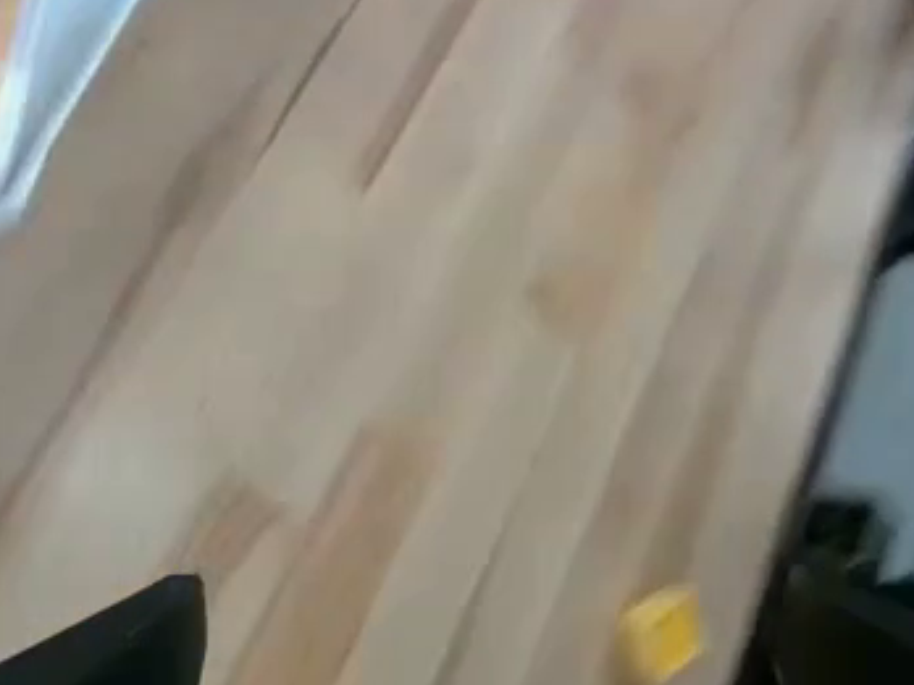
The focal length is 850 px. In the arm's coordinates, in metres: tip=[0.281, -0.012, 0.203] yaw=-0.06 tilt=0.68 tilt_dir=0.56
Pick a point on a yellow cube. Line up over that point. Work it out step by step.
Yellow cube: pixel (663, 633)
Where the gripper would land: (97, 526)
Offset right in the image ≈ 0.260 m
Offset up in the image ≈ -0.061 m
Image right, in the arm's axes = (cos(yaw), sin(yaw)) = (cos(-0.06), sin(-0.06)) = (0.998, -0.060)
Image up, in the arm's axes = (-sin(yaw), cos(yaw)) = (0.060, 0.998)
Move = offset right × image right + offset up × image up = 0.260 × (0.998, -0.060) + (-0.061) × (0.060, 0.998) = (0.256, -0.076) m
Target = tip + move = (0.281, -0.012) + (0.256, -0.076) = (0.537, -0.088) m
Distance to move = √(0.256² + (-0.076)²) = 0.267 m
Lined up before moving (within 0.02 m)? 0.267 ≥ 0.02, so no
